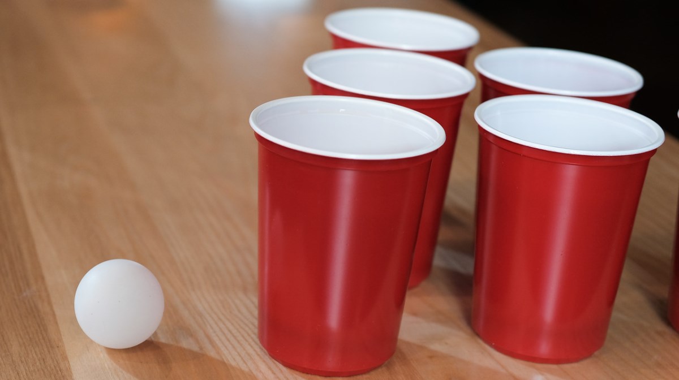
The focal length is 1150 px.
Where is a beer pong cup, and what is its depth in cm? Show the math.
Position in the image: (337, 227)
Opposite edges: (323, 373), (349, 98)
Span in the image = √((349 − 323)² + (373 − 98)²) = 276 px
Physical span ≈ 12.2 cm
Depth = focal length × physical span ÷ span in the image = 1150 × 12.2 ÷ 276 = 50.8 cm
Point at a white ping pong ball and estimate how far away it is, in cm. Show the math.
Position in the image: (119, 303)
Opposite edges: (78, 323), (159, 284)
Span in the image = √((159 − 78)² + (323 − 284)²) = 90 px
Physical span ≈ 4.1 cm
Depth = focal length × physical span ÷ span in the image = 1150 × 4.1 ÷ 90 = 52.4 cm
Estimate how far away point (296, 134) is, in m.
0.54
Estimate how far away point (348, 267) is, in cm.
50.2
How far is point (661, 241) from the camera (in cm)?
67.2
